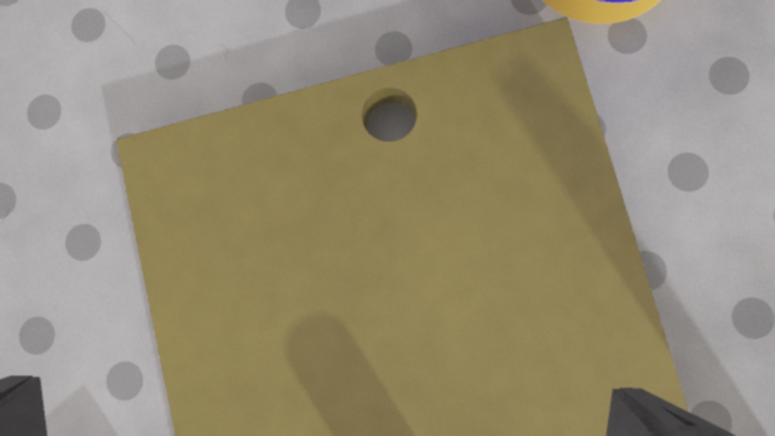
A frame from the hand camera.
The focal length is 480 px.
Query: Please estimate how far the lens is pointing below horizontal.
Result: Roughly 84 deg
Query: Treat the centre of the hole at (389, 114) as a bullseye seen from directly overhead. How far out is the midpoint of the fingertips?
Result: Roughly 7.9 cm
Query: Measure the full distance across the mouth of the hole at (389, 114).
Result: Roughly 1.9 cm
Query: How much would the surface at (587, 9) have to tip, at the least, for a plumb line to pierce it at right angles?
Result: Roughly 90 deg
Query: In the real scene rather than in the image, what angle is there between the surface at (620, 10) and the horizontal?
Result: Roughly 90 deg
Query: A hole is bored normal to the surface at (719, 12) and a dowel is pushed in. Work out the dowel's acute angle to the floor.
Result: Roughly 90 deg
